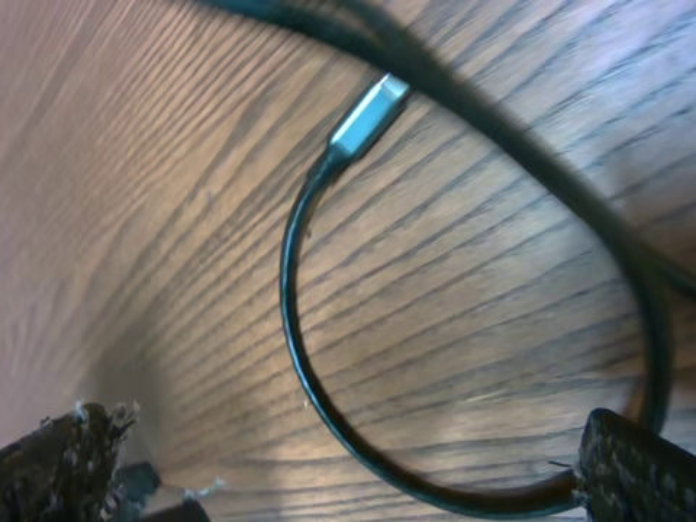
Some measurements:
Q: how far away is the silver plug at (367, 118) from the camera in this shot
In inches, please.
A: 5.3 inches
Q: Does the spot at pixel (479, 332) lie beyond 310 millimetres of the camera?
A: no
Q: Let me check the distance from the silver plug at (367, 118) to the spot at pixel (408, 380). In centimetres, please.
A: 8.0 centimetres
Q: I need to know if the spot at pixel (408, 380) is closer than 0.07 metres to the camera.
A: no
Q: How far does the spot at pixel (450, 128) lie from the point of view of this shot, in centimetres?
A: 12.7 centimetres
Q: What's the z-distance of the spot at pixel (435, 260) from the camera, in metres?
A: 0.135 metres
